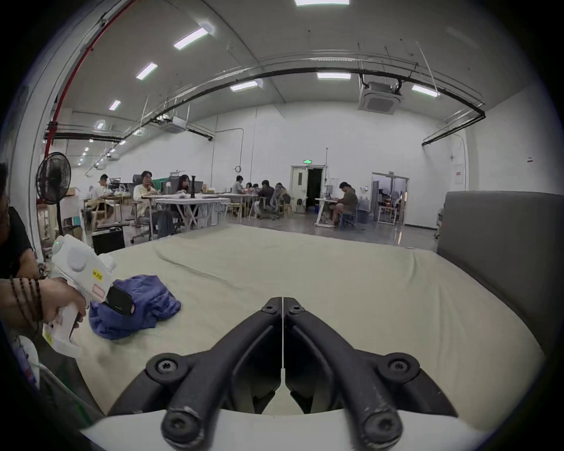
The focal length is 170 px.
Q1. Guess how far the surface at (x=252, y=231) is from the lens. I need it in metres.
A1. It's 1.350 metres away.

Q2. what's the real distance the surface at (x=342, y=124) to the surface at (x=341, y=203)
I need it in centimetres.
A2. Best guess: 442.6 centimetres.

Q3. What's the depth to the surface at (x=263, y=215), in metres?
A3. Looks like 5.053 metres.

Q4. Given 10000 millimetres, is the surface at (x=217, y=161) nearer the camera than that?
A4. Yes

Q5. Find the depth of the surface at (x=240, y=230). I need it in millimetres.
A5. Roughly 1365 millimetres.

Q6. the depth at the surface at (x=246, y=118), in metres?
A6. Close to 7.241 metres.

